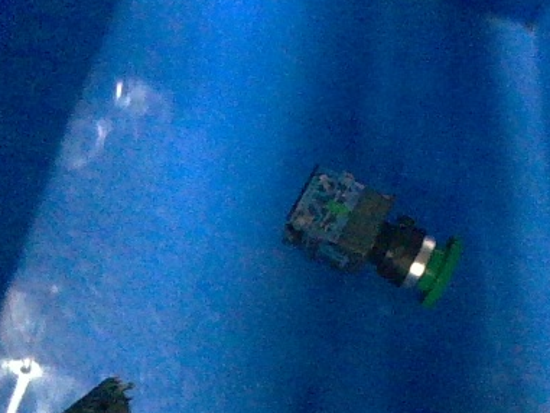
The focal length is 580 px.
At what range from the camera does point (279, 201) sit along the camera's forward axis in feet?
0.971

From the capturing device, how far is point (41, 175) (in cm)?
28.5

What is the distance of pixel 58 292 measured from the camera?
0.852ft

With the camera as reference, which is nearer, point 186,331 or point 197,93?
point 186,331

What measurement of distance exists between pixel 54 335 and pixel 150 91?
136 millimetres

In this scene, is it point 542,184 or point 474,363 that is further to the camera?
point 542,184

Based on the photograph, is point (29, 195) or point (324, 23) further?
point (324, 23)

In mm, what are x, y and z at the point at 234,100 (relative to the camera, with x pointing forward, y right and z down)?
(323, -21, -57)

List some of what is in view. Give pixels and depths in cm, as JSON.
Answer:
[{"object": "green button", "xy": [373, 238], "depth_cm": 26.4}]

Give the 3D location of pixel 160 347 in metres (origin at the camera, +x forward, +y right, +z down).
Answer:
(0.254, -0.050, 0.062)

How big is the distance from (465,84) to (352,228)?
0.478ft

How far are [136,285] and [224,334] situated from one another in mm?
46

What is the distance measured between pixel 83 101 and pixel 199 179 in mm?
72

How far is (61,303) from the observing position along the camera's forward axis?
0.844 feet

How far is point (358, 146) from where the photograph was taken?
31.9 cm

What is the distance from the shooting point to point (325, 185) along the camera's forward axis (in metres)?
0.277

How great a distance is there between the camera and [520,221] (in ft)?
1.026

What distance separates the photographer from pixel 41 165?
0.287m
